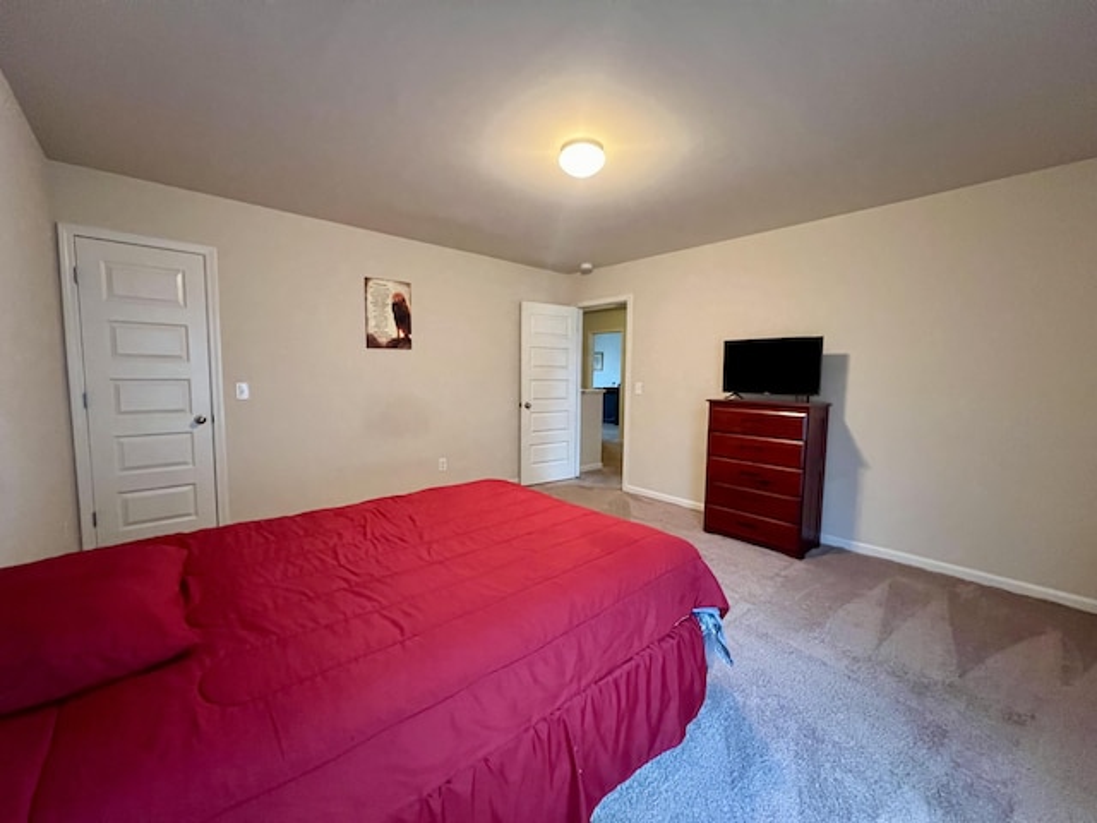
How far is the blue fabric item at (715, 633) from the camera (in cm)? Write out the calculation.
Opposite edges: (707, 607), (725, 665)
Actual size ~ 23.2 cm
Size in pixels = sqrt((725 - 707)**2 + (665 - 607)**2) = 61 px
Focal length ~ 440 px
Distance = focal length * actual size / size in pixels = 440 * 23.2 / 61 = 167.3 cm
